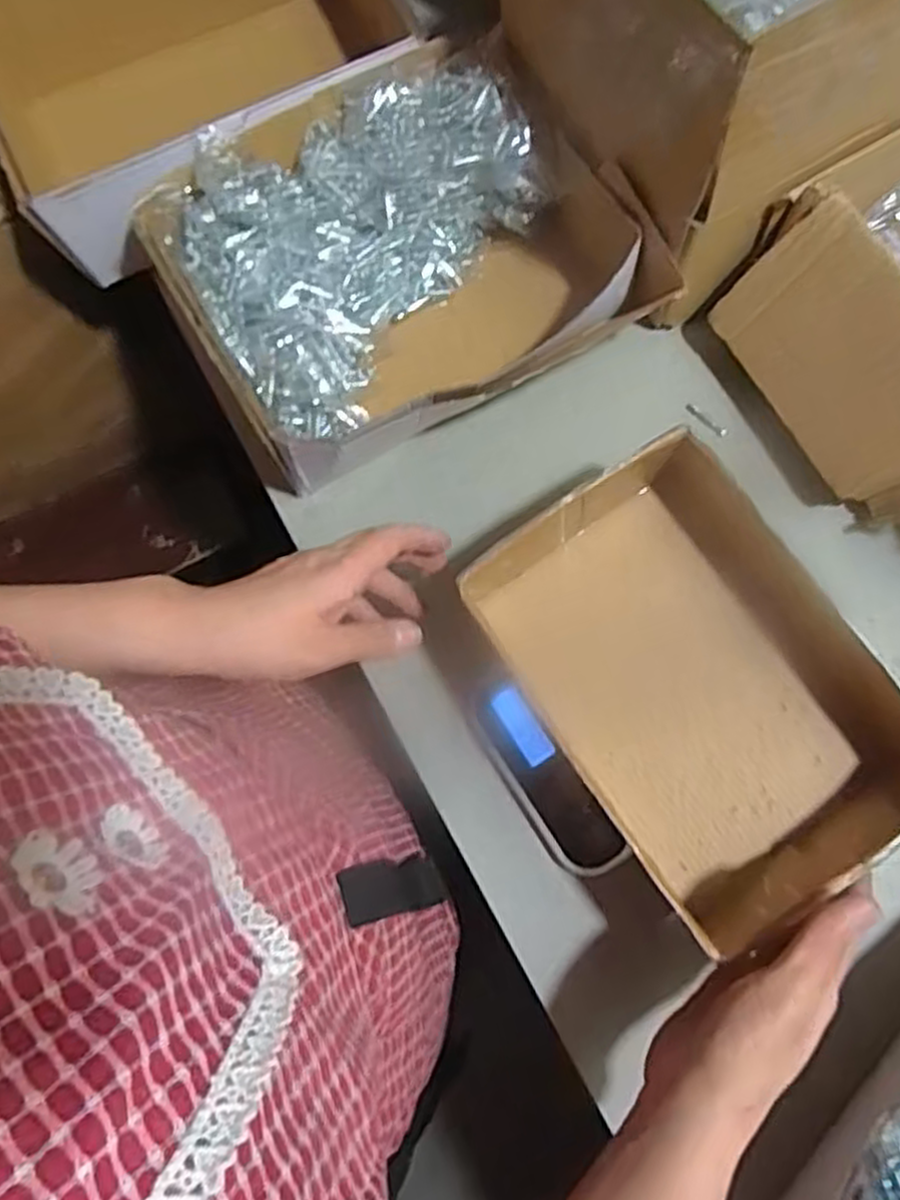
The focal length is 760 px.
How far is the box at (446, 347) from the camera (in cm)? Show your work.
Edge pixels: (206, 382), (617, 166)
Real span ≈ 33.5 cm
Span in the image = √((617 − 206)² + (382 − 166)²) = 464 px
Distance = focal length × real span ÷ span in the image = 760 × 33.5 ÷ 464 = 54.9 cm
